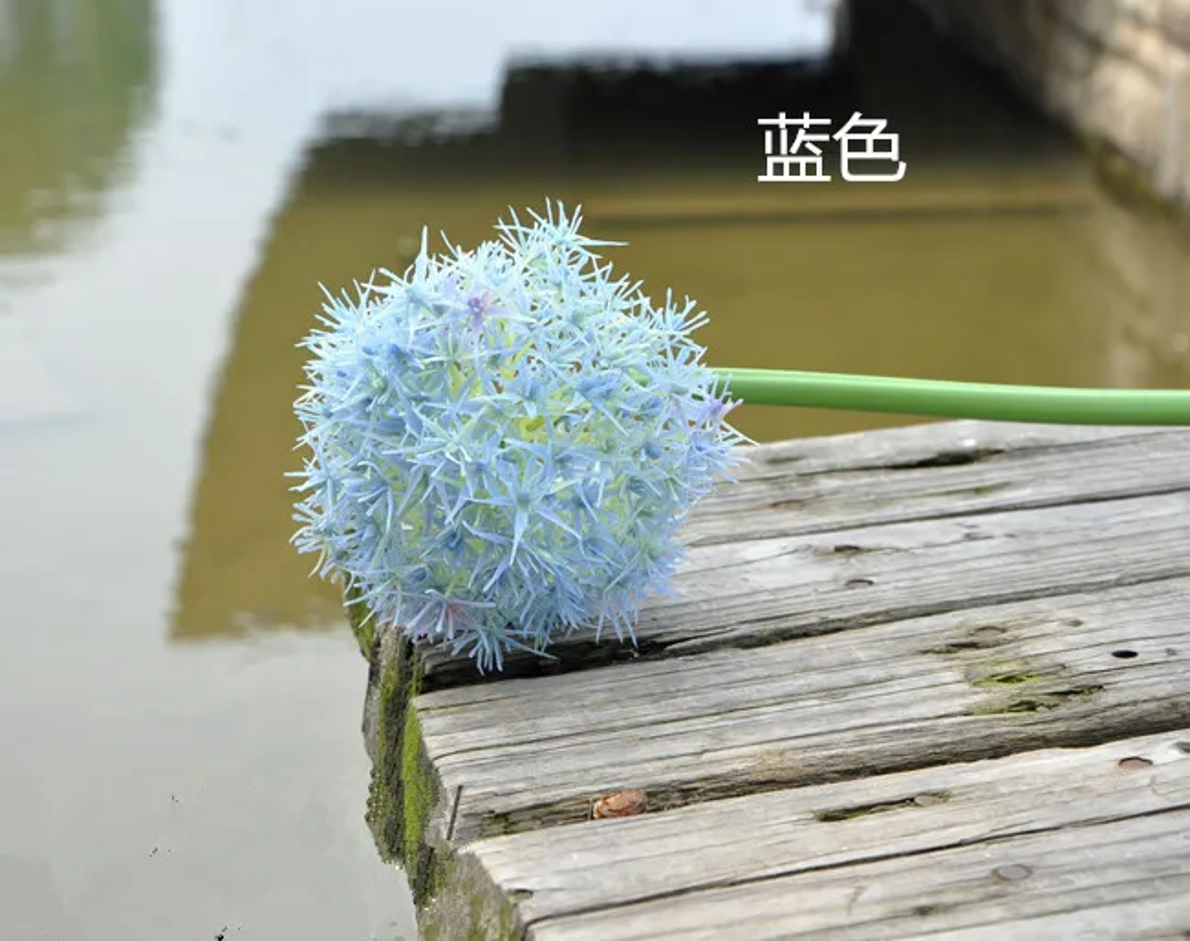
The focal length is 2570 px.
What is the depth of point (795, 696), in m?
0.601
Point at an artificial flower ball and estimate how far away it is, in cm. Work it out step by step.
Position in the image: (508, 443)
Opposite edges: (339, 579), (691, 304)
Apparent span = √((691 - 339)² + (579 - 304)²) = 447 px
Physical span ≈ 10.0 cm
Depth = focal length × physical span / apparent span = 2570 × 10.0 / 447 = 57.5 cm
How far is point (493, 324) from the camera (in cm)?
57.1
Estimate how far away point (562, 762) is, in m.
0.576
